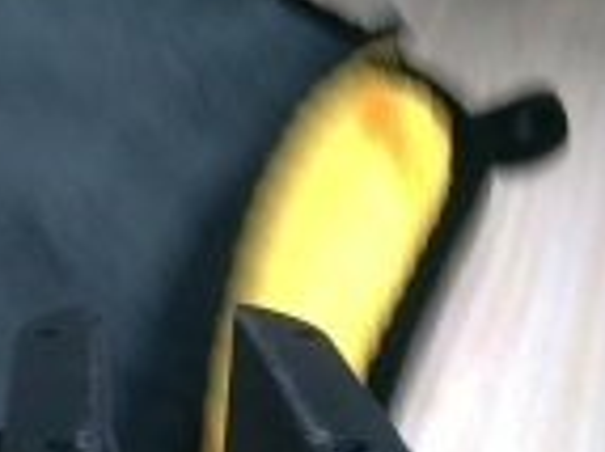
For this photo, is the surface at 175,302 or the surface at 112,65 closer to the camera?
Should be the surface at 175,302.
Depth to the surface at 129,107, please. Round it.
It's roughly 8in from the lens.
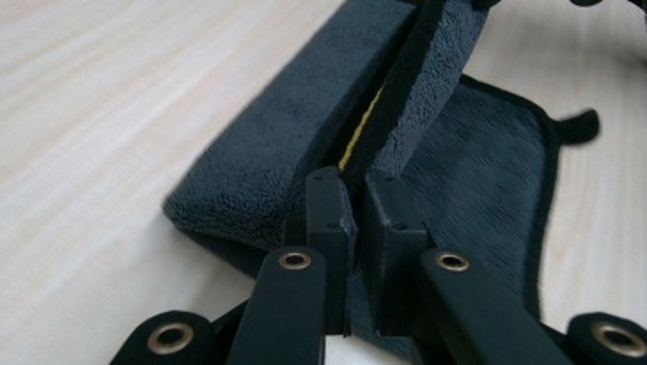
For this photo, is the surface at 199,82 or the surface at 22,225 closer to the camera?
Should be the surface at 22,225.
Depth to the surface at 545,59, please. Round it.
It's roughly 12in from the lens.
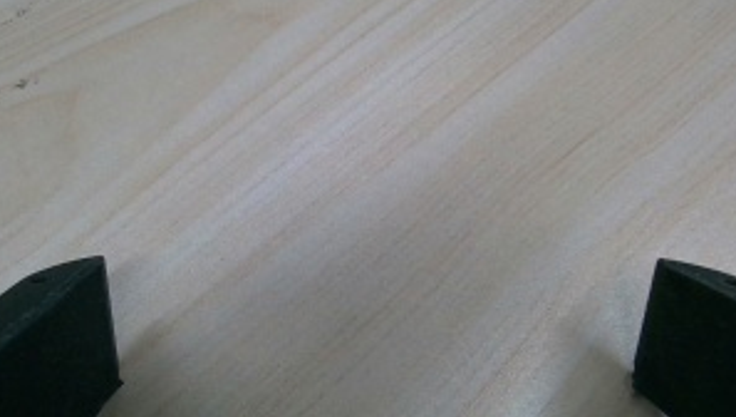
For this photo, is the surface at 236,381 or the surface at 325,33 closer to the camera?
Should be the surface at 236,381.
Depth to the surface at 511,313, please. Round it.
It's roughly 4in from the lens.
